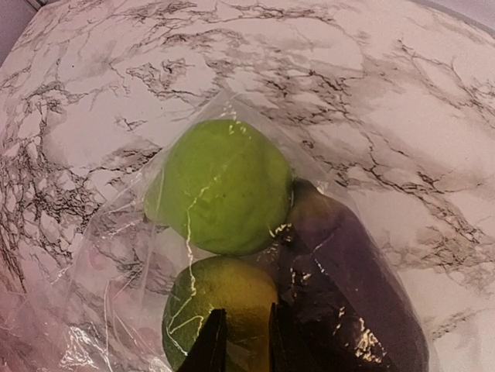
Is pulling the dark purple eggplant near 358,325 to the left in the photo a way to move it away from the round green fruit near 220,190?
No.
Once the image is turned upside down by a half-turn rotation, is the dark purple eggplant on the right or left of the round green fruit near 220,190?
Left.
